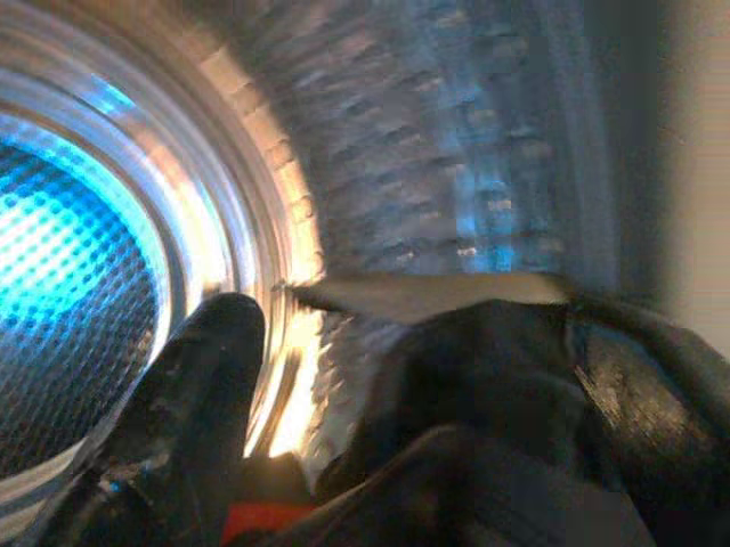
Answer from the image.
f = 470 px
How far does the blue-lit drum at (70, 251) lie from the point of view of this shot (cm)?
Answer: 46.3 cm
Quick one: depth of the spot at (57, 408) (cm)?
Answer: 45.3 cm
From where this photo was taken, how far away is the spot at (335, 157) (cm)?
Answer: 44.4 cm
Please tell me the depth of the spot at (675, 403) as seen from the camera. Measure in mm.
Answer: 69 mm
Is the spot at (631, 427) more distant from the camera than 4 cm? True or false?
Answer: true
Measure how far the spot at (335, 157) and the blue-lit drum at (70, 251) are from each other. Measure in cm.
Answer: 28.3 cm
